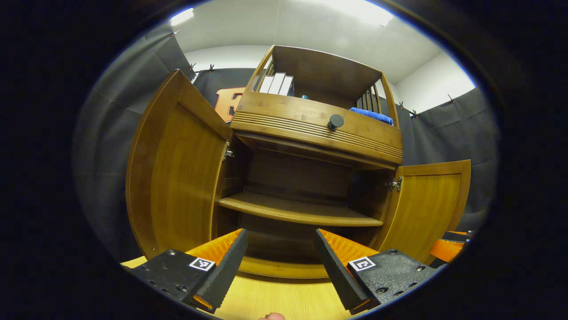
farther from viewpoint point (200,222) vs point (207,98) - point (207,98)
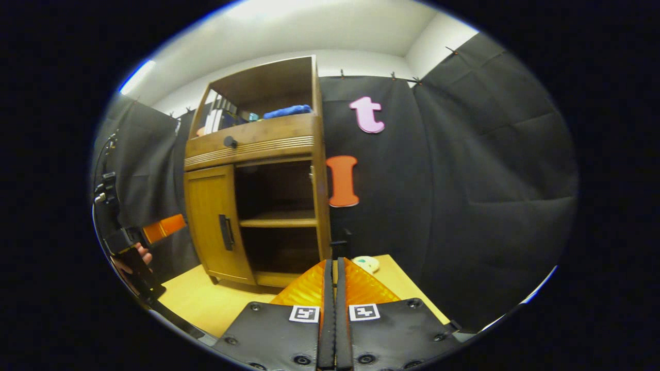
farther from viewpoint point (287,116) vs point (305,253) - point (305,253)
